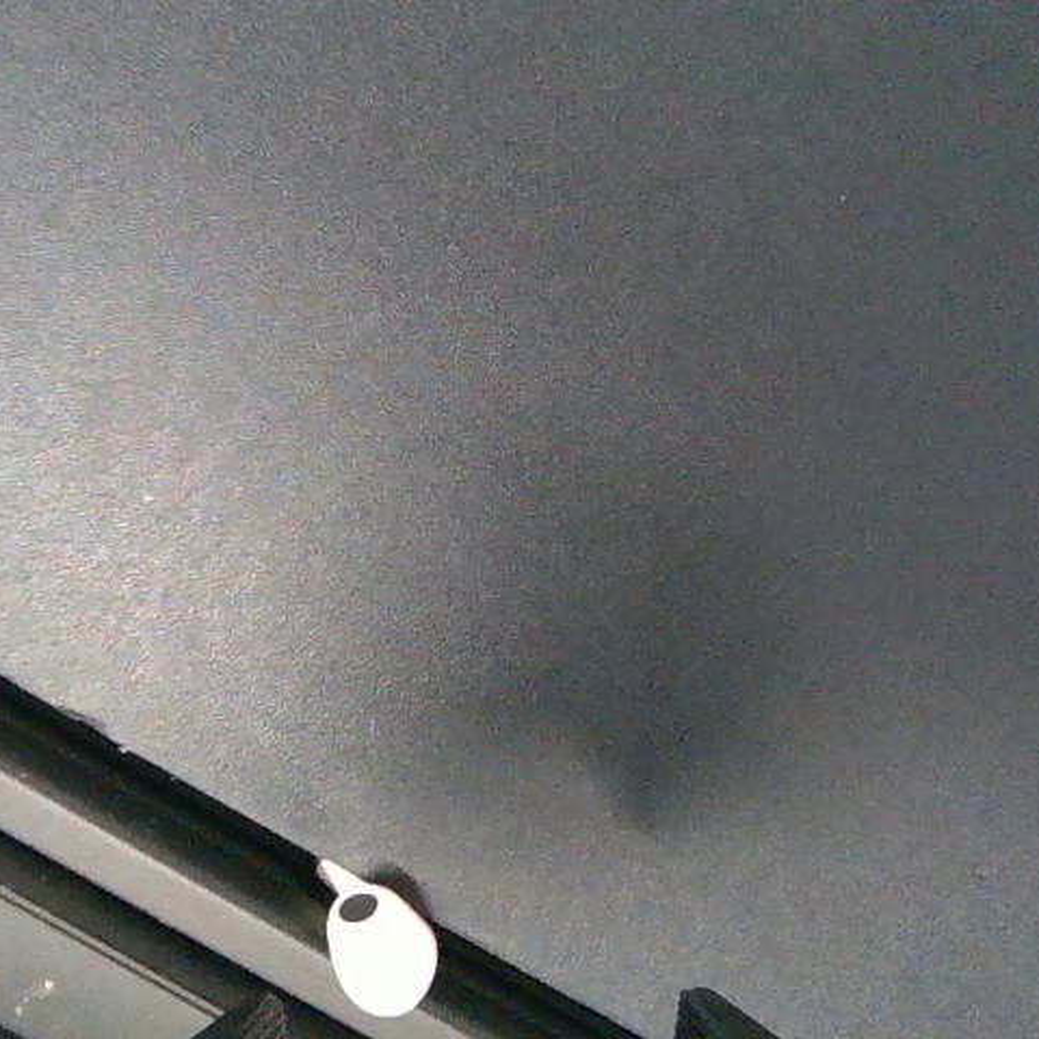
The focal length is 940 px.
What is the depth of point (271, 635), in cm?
13.3
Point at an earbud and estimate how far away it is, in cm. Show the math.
Pixel: (379, 936)
Endpoints: (330, 944), (429, 928)
Size in the image = sqrt((429 - 330)^2 + (944 - 928)^2) = 100 px
Real size: about 1.4 cm
Distance from the camera = focal length * real size / size in the image = 940 * 1.4 / 100 = 13.2 cm
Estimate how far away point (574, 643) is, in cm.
13.2
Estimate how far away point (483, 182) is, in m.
0.123
